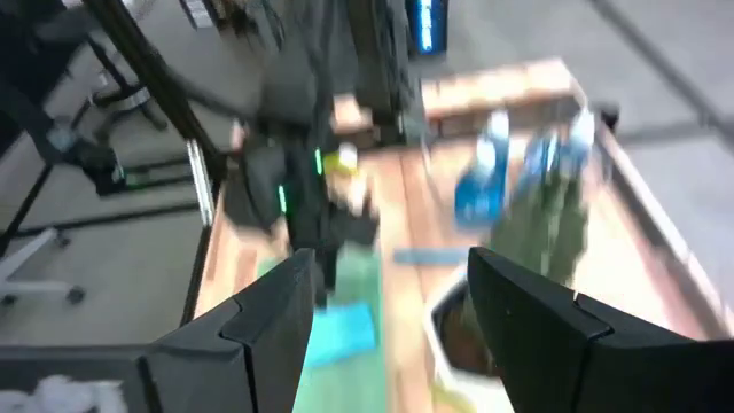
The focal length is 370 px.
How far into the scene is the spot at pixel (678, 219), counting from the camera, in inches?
56.9in

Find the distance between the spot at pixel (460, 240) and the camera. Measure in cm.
61.3cm

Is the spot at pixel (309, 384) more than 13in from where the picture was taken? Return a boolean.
True

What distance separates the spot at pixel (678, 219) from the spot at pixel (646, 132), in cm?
49.0cm

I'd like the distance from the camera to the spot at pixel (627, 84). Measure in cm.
193.3cm

